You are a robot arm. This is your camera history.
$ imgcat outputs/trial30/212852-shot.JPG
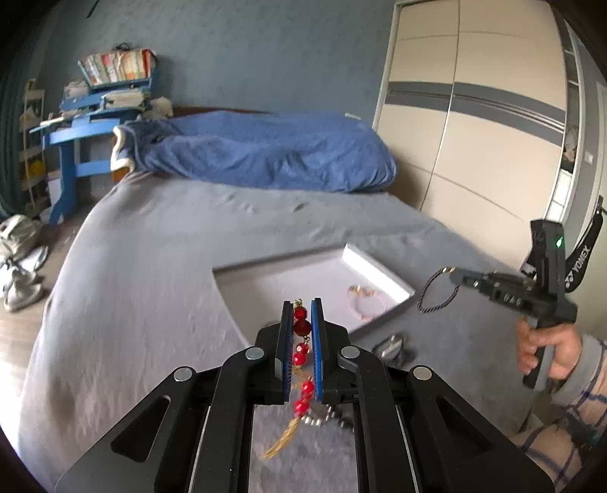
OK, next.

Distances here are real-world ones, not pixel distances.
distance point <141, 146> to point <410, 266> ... 1.074 metres.
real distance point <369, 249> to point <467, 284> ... 0.364 metres.
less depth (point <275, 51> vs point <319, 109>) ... Point <275, 51>.
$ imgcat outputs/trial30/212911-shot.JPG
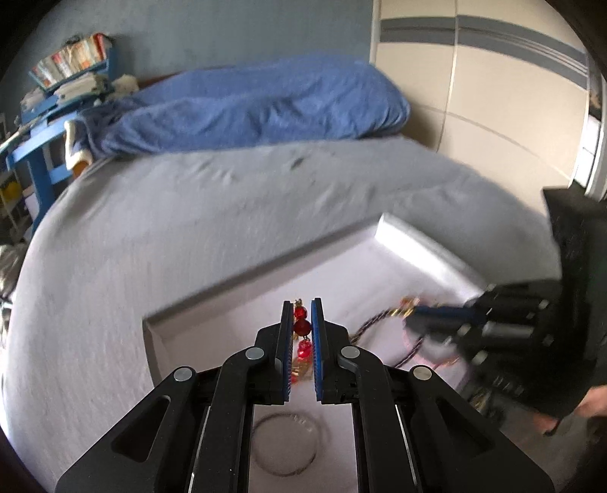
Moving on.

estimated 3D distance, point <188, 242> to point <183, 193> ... 0.169 metres.
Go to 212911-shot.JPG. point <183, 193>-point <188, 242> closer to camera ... Point <188, 242>.
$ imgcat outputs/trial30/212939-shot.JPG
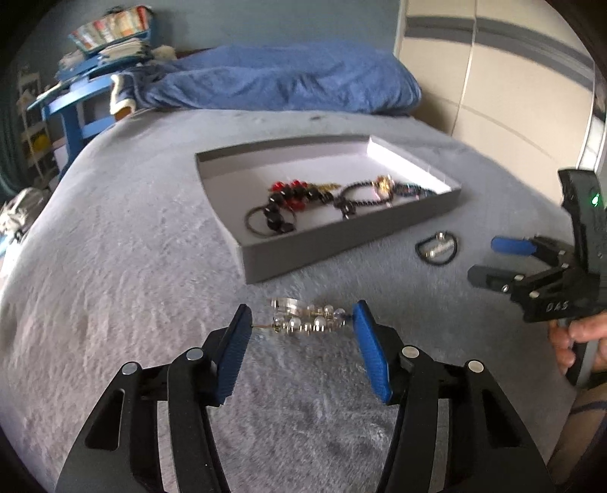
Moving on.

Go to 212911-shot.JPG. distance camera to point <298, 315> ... 0.120 metres.
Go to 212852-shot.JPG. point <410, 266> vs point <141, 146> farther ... Point <141, 146>.
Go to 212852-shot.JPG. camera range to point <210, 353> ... 0.251 metres.
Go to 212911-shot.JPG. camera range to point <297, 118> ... 0.759 metres.
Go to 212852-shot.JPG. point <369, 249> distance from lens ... 0.594 metres.
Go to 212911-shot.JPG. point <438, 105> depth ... 1.113 metres.
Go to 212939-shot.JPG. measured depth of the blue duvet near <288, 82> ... 0.776 metres.
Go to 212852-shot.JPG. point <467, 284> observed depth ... 0.234 metres.
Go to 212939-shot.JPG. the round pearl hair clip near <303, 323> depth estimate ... 0.135 metres.
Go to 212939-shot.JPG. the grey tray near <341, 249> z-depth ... 0.185 metres.
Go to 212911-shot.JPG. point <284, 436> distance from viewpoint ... 0.124 metres.
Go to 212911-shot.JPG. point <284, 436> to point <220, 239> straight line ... 0.244 metres.
